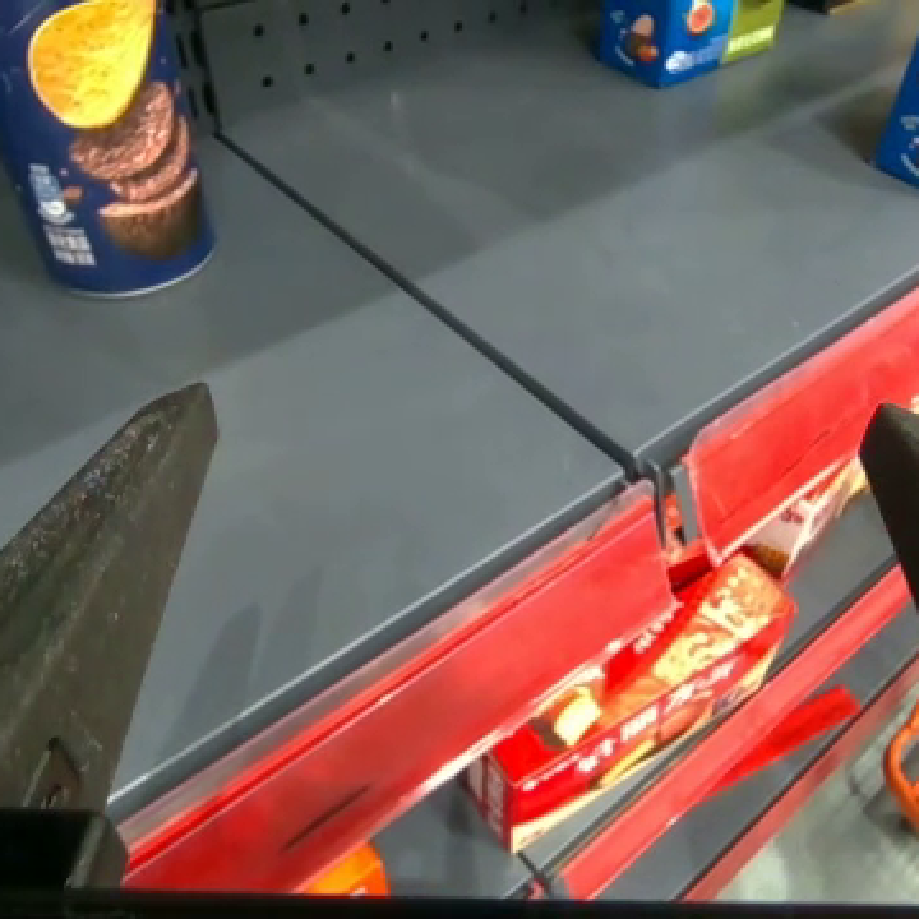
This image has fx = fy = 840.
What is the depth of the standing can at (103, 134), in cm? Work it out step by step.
Real span ≈ 5.7 cm
Edges: (2, 155), (187, 117)
Apparent span = √((187 − 2)² + (155 − 117)²) = 189 px
Distance from the camera = focal length × real span ÷ apparent span = 840 × 5.7 ÷ 189 = 25.3 cm
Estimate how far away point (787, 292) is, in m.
0.30
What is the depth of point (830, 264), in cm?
31.6
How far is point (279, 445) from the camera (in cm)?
24.8
